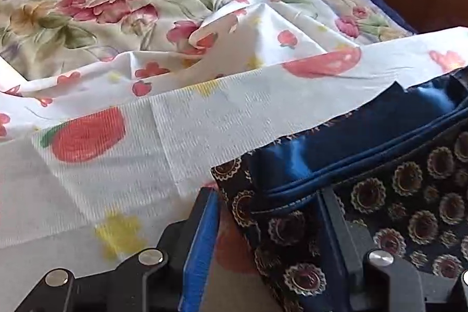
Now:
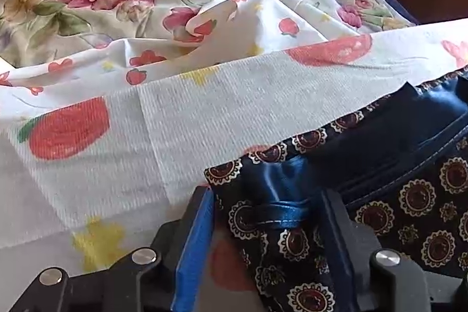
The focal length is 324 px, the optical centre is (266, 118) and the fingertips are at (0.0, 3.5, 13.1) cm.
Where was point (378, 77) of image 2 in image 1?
[366, 87]
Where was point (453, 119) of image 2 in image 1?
[441, 114]
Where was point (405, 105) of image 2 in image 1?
[394, 101]
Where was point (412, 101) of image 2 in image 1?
[401, 97]
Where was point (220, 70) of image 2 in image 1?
[223, 83]
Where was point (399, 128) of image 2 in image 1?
[389, 120]
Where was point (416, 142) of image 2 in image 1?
[406, 132]
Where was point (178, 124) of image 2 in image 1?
[186, 130]
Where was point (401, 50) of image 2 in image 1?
[388, 61]
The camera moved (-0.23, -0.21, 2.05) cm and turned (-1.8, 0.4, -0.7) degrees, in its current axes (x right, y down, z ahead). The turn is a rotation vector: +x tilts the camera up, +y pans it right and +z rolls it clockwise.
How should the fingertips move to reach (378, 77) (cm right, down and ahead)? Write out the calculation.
Match in image 1: (366, 87)
Lens distortion: too large to triangulate
Depth by eye ≈ 18.2 cm
Right of the camera ≈ 6.6 cm
Down from the camera ≈ -2.4 cm
Offset = (right, down, depth) - fingertips = (6.6, -2.4, 18.2) - (0.0, 3.5, 13.1) = (6.6, -5.9, 5.1) cm
Would closing now pinch that exact spot? no
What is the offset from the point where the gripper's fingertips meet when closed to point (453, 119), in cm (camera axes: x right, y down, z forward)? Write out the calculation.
Match in image 1: (441, 114)
Lens distortion: too large to triangulate
Depth by eye ≈ 14.1 cm
Right of the camera ≈ 9.3 cm
Down from the camera ≈ 0.0 cm
Offset = (right, down, depth) - fingertips = (9.3, 0.0, 14.1) - (0.0, 3.5, 13.1) = (9.3, -3.5, 1.0) cm
Would closing now pinch that exact spot? no
